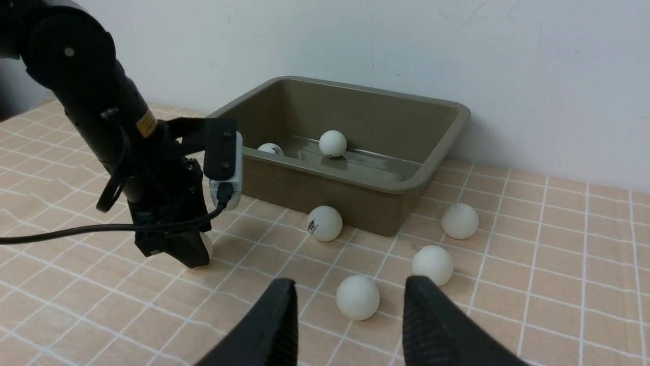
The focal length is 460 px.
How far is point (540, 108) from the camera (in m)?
0.58
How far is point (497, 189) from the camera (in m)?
0.60
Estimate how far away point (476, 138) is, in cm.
64.4
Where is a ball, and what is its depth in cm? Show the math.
Location: (357, 291)
Endpoints: (357, 275), (357, 320)
Size in the image = 320 − 275 = 45 px
Actual size ≈ 4.0 cm
Depth = focal length × actual size / size in the image = 460 × 4.0 / 45 = 40.9 cm
